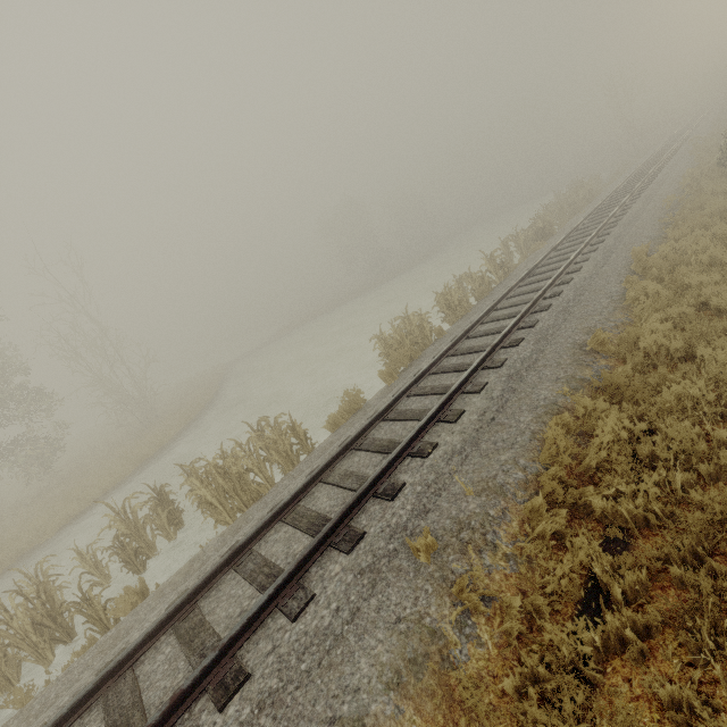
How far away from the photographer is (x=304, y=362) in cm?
2397

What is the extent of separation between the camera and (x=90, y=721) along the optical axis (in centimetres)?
438

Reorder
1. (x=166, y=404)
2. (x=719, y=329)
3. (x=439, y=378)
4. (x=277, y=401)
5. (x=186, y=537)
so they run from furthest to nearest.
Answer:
(x=166, y=404) → (x=277, y=401) → (x=186, y=537) → (x=439, y=378) → (x=719, y=329)

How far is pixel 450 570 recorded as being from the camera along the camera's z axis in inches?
164

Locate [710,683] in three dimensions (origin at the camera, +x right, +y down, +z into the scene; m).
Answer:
(2.71, 2.50, 2.84)

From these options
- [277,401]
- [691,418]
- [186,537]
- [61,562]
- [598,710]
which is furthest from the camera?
[277,401]

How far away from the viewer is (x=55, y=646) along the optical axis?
24.8 feet

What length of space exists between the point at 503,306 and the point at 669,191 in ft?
38.8

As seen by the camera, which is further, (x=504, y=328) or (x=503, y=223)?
(x=503, y=223)

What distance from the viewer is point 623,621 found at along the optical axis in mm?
3205

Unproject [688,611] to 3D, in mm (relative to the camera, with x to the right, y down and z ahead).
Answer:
(2891, 2204, 3229)

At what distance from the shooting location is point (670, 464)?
4.05m

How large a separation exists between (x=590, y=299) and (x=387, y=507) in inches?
304

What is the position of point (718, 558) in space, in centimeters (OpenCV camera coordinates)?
(347, 190, 355)

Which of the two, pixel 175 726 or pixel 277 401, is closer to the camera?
pixel 175 726

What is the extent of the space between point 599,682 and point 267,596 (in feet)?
11.6

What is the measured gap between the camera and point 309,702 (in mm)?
3555

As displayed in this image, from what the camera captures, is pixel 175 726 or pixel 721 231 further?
pixel 721 231

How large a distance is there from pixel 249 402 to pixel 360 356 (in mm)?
7056

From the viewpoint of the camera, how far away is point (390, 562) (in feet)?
15.2

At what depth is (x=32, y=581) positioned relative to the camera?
8.38 metres
